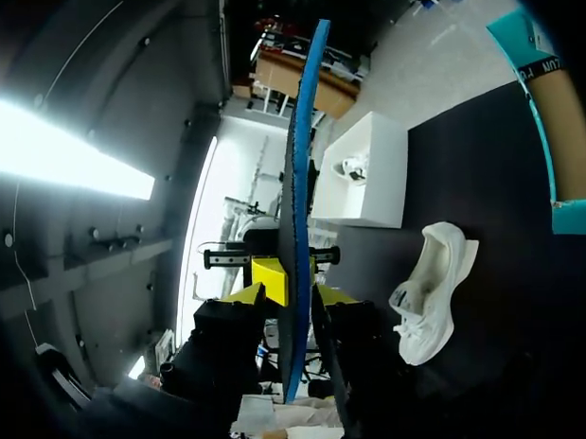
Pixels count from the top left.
What is the depth value of the spot at pixel (x=174, y=274), in feet? Answer: Close to 14.4 feet.
Roughly how far is the spot at pixel (x=422, y=96) from the spot at pixel (x=146, y=218) in the actual scene, in feet? Answer: About 16.1 feet, straight-line.
Measure how far the spot at pixel (x=174, y=274) and the spot at pixel (x=392, y=243) are from each other. (in feet) Answer: I'd say 17.3 feet.
Is the camera more than 7.4 feet away from the spot at pixel (x=146, y=218)? Reply YES or NO. Answer: YES
